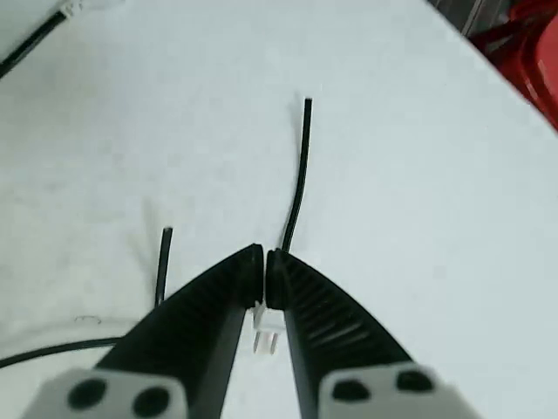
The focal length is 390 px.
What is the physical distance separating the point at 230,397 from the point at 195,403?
0.207 m

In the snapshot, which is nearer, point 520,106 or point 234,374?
point 234,374

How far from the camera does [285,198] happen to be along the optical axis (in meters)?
0.286

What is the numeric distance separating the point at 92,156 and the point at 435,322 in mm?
292

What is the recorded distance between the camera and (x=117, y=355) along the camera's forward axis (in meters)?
0.085

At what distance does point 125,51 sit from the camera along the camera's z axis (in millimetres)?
247

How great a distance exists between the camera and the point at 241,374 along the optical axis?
0.872 ft

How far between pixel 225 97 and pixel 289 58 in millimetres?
60

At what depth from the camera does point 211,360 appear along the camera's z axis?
8.6 centimetres

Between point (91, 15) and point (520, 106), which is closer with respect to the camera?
point (91, 15)

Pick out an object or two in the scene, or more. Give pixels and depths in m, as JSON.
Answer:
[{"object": "white plug", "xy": [266, 336], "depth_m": 0.274}]

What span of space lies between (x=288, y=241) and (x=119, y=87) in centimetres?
14.8

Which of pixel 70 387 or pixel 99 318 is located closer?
pixel 70 387

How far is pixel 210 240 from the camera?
0.858ft

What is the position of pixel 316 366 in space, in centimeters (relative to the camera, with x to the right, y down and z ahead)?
(0.9, 3.4, 8.4)

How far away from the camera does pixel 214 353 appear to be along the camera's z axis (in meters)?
0.089

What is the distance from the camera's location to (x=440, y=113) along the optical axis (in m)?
0.349

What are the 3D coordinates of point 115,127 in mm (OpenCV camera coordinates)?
(-97, -47, 243)
